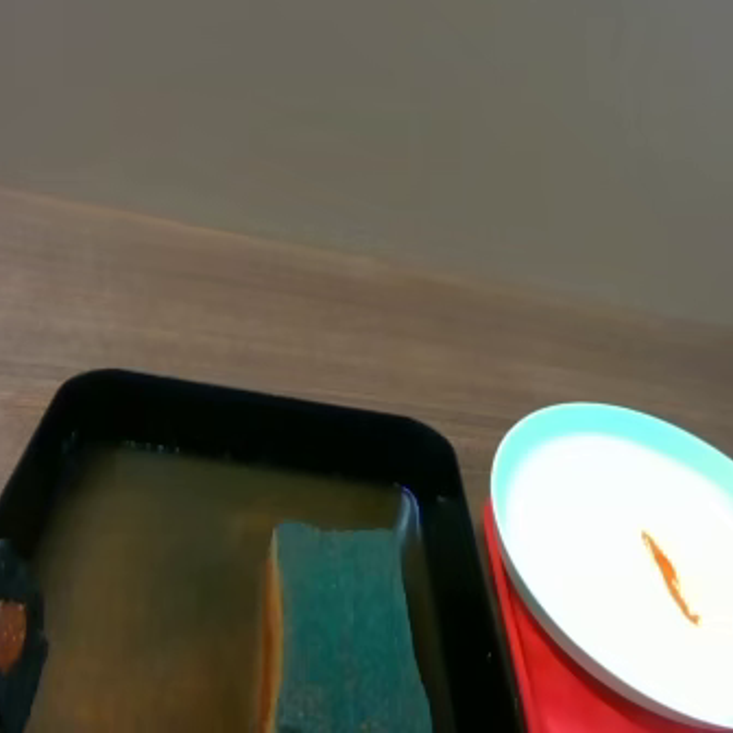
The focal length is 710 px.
To point right at the sponge, I need to shift 2 centimetres to the left and 14 centimetres down.
The straight-line distance between the gripper tips and the plate near (638, 518) is 32 centimetres.
Projected onto the approach axis, the distance from the fingertips to the sponge comes to 9 centimetres.
